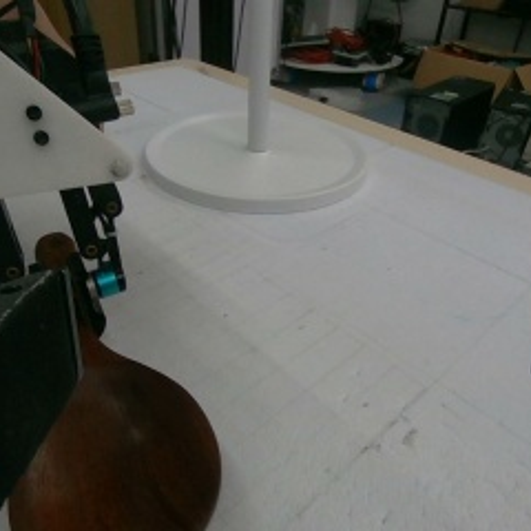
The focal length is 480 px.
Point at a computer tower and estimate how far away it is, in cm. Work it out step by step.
Pixel: (516, 107)
Edge pixels: (489, 118), (530, 134)
Size in pixels = √((530 - 489)² + (134 - 118)²) = 44 px
Real size ≈ 14.0 cm
Depth = focal length × real size / size in pixels = 480 × 14.0 / 44 = 152.7 cm
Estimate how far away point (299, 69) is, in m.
2.880
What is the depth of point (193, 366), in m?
0.250
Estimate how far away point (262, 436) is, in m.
0.217
